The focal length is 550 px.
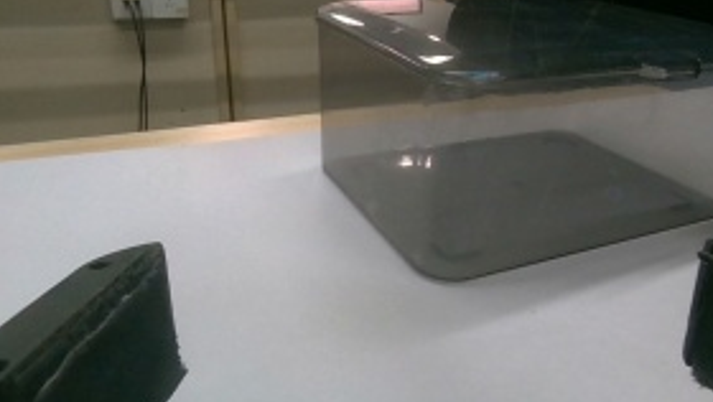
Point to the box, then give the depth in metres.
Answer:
[548, 131], 0.235 metres

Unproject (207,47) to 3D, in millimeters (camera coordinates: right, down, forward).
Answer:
(-381, -394, 1446)

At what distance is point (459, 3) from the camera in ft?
1.11

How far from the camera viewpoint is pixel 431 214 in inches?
9.70

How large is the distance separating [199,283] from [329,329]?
0.07 metres

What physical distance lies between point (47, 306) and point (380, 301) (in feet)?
0.61

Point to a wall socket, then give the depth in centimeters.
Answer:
(151,1), 132.0 centimeters

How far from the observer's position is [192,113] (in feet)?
4.92

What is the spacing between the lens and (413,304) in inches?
9.64

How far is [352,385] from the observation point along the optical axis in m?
0.20

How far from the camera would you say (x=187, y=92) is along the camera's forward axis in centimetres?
147.0

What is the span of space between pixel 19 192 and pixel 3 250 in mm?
67

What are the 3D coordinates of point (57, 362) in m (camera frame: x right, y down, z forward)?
(-0.034, 0.018, 0.062)

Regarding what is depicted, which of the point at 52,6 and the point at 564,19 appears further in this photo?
the point at 52,6

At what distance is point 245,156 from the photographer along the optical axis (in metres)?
0.39

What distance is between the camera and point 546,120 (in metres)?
0.23

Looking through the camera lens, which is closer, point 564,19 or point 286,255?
point 286,255

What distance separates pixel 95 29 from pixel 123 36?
0.199 ft

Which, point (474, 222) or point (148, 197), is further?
point (148, 197)
